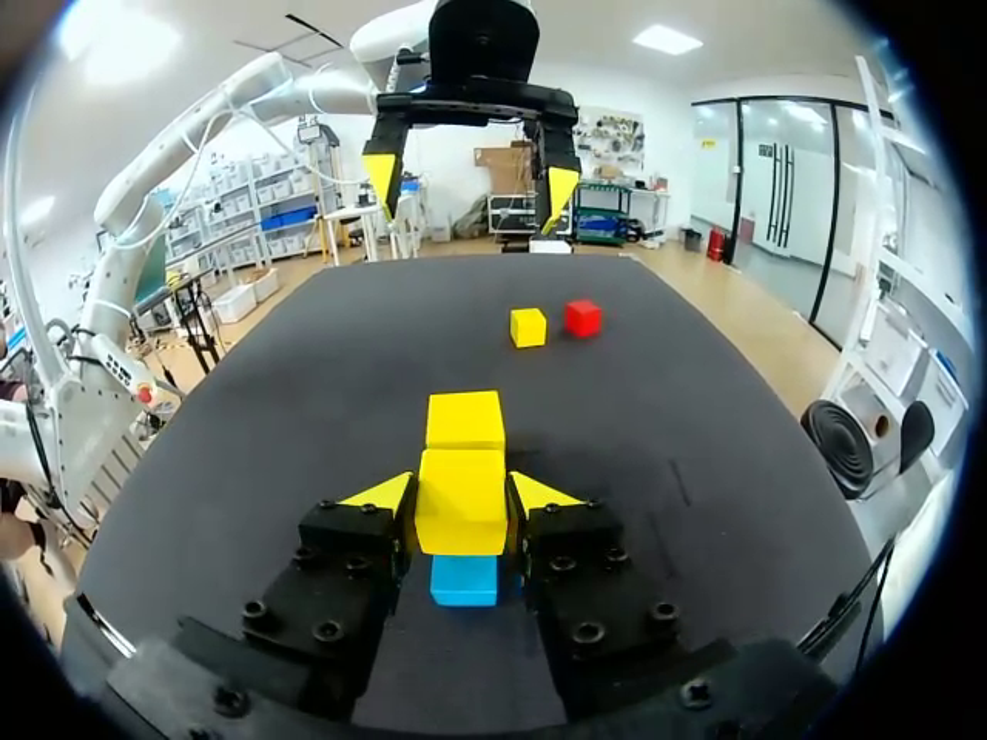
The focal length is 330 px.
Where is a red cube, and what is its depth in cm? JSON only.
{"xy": [583, 316], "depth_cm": 33.9}
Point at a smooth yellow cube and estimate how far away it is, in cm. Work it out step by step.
Location: (464, 420)
Endpoints: (427, 422), (503, 422)
Size in the image = 503 - 427 = 76 px
True size: about 3.0 cm
Depth = focal length * true size / size in the image = 330 * 3.0 / 76 = 13.0 cm
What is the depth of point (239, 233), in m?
2.478
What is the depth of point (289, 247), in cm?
391.9
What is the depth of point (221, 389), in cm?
29.7
